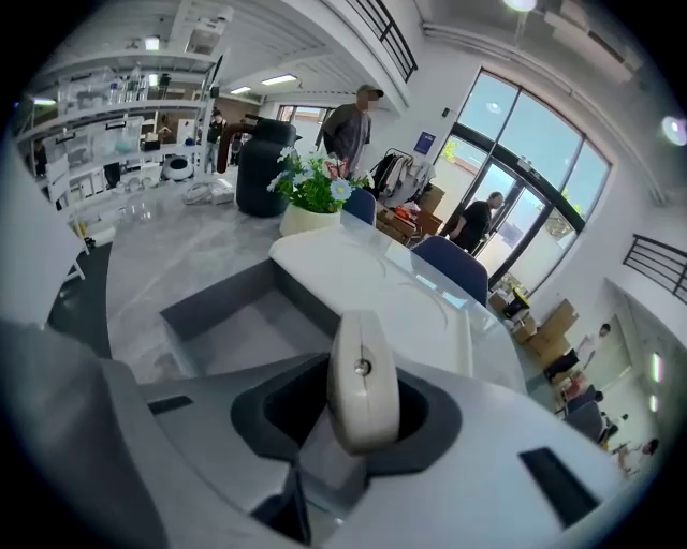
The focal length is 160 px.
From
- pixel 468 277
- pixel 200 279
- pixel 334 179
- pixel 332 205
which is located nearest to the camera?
pixel 200 279

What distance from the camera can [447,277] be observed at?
0.516 metres

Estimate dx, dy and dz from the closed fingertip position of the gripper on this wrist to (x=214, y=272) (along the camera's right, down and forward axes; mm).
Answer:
(-195, -55, 100)

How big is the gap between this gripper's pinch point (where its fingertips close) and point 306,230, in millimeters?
257

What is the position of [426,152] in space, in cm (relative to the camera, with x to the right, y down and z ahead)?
(164.3, -252.0, 268.9)

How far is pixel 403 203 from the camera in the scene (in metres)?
3.190

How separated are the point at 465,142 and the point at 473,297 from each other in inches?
155.33

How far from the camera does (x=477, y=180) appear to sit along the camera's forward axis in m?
2.574

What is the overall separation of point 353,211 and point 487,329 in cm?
65.0

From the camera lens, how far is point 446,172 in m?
2.856

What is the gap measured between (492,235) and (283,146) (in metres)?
4.147

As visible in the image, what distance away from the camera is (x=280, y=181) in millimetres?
253

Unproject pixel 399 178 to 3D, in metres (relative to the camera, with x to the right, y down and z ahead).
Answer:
(1.058, -1.932, 2.899)

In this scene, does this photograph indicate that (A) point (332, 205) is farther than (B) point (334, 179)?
Yes

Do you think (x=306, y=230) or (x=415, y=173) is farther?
(x=415, y=173)

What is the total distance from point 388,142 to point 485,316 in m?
4.083

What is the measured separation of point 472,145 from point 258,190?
4.256m

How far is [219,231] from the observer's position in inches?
10.89

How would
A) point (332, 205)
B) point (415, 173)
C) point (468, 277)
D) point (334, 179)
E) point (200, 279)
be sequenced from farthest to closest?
point (415, 173), point (468, 277), point (332, 205), point (334, 179), point (200, 279)

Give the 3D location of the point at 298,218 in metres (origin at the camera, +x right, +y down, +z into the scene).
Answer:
(-0.093, -0.108, 0.295)

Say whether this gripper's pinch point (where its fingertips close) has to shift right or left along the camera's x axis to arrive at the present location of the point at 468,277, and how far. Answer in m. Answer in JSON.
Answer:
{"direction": "right", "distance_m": 0.473}

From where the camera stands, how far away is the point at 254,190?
315 millimetres

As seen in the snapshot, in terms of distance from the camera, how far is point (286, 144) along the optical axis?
289 millimetres

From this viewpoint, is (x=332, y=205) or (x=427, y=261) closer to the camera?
(x=332, y=205)

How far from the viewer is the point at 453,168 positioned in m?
2.745

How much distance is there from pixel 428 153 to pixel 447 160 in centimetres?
47.9
